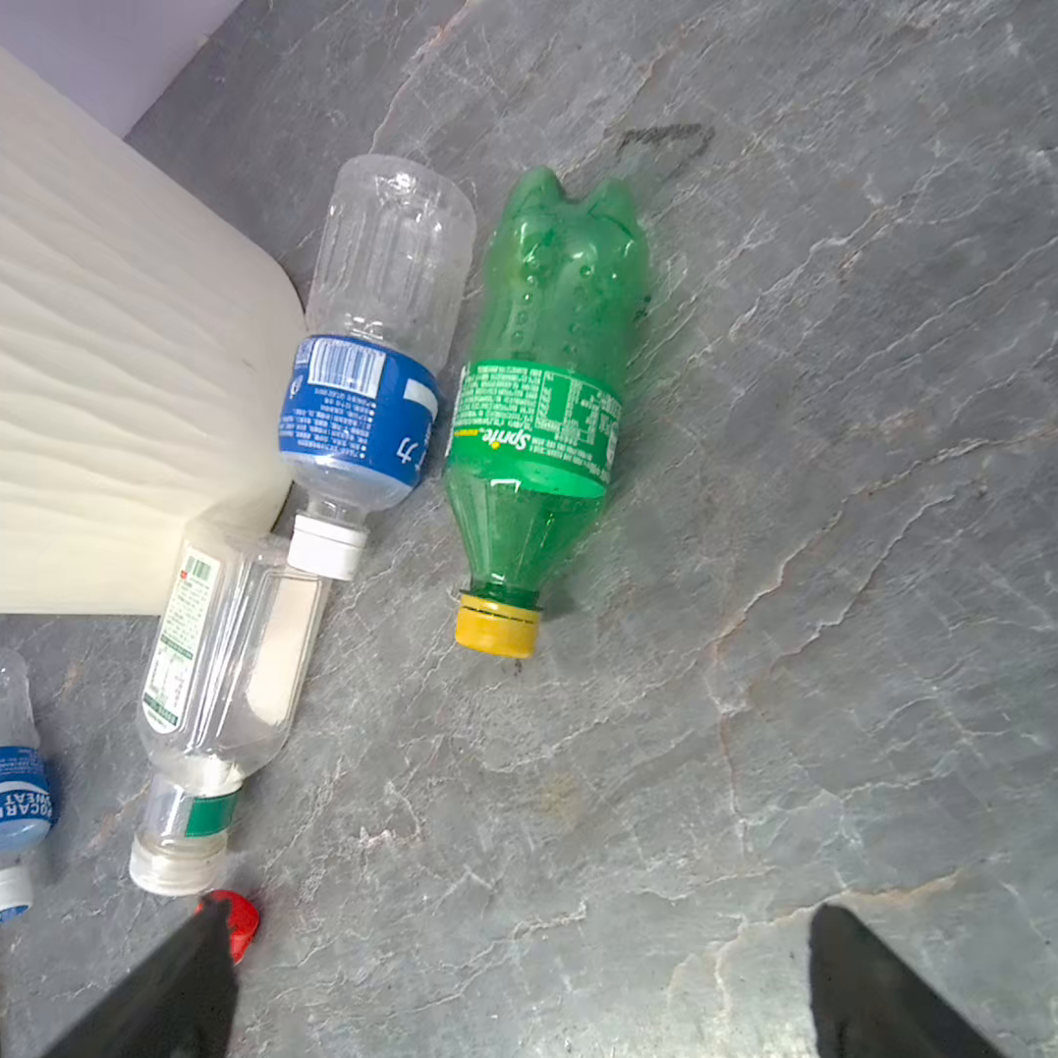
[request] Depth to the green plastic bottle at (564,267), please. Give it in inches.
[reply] 9 inches
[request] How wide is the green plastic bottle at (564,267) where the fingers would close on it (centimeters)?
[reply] 6 centimeters
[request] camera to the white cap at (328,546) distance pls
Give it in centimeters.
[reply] 28 centimeters
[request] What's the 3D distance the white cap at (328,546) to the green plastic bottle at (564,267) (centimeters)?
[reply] 14 centimeters
